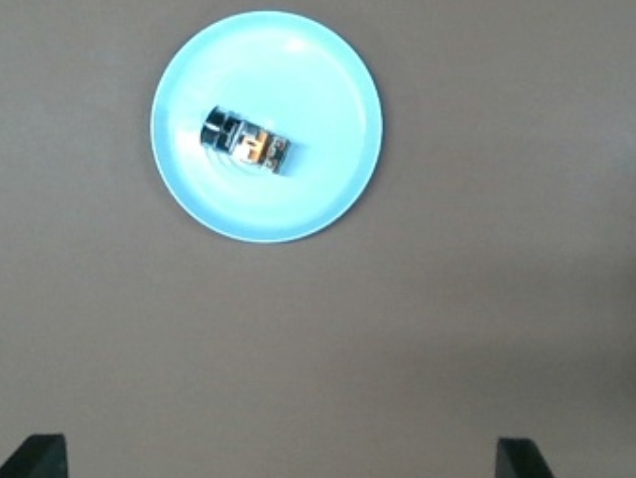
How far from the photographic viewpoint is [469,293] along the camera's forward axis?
0.60 meters

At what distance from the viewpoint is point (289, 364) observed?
60.8 cm

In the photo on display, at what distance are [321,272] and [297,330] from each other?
0.05m

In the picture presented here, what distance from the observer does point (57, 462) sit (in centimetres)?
14.9

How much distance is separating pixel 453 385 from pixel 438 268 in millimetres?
97

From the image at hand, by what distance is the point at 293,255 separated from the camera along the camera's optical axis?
23.75 inches

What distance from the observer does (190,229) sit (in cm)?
60.3

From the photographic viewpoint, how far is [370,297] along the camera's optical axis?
0.60 m

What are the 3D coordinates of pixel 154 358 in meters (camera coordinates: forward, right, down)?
(0.610, -0.135, 0.099)

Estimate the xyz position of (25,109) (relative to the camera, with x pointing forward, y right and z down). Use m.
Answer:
(0.600, -0.243, -0.108)

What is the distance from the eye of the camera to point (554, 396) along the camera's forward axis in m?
0.61

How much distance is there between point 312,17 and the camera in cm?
59.2

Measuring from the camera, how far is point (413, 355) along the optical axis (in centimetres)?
60.6

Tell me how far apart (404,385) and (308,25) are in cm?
30.4

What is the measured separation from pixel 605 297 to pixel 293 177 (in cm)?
27.6

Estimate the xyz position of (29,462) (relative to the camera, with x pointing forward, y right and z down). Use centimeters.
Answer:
(13.8, -5.4, 4.2)

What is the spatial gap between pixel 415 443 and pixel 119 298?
273 millimetres

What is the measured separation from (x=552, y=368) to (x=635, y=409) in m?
0.08
